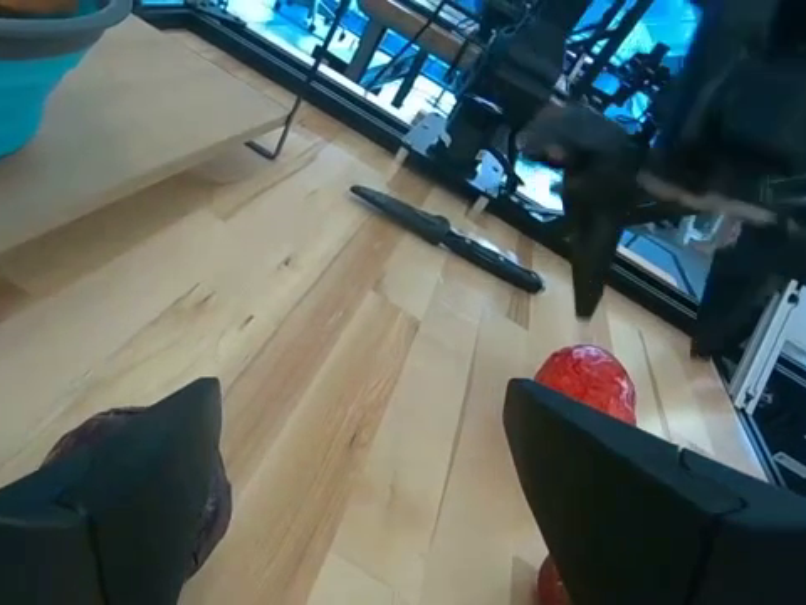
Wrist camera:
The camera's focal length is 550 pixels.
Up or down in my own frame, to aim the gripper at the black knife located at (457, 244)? down
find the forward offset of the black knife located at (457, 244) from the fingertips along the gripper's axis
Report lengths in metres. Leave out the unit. 0.401
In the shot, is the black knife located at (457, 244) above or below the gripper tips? above
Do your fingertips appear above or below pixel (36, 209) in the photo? below
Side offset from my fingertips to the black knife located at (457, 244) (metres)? 0.112 to the right
